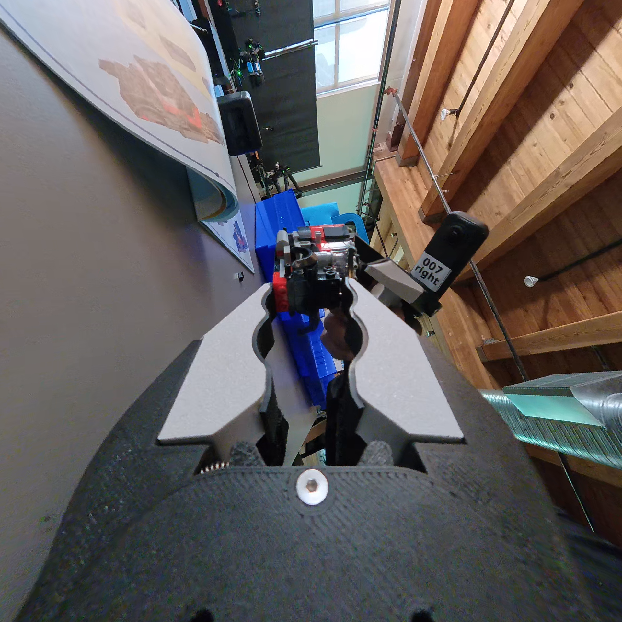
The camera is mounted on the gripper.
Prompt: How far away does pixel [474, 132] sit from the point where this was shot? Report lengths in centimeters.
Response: 288.2

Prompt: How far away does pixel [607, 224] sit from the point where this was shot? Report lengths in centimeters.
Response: 213.1

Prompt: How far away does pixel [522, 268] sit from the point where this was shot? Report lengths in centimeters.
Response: 304.2

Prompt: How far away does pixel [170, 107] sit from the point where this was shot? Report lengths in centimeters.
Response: 14.8

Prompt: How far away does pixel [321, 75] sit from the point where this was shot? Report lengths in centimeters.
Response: 369.0

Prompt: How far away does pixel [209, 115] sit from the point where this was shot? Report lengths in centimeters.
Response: 17.9

